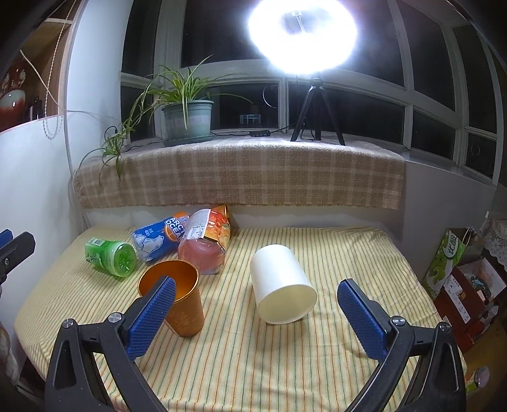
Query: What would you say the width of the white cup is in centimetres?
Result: approximately 6.9 cm
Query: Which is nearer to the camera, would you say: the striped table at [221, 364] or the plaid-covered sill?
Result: the striped table
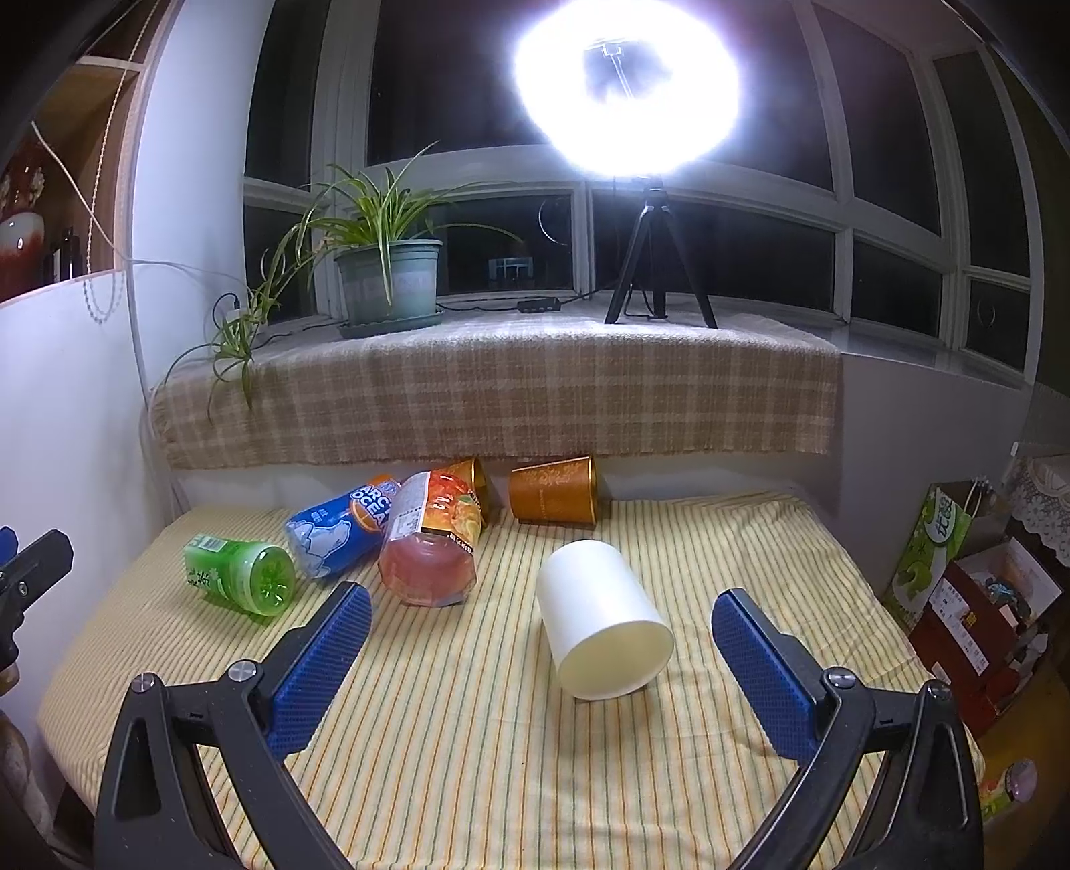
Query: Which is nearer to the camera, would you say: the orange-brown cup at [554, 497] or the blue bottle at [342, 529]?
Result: the blue bottle
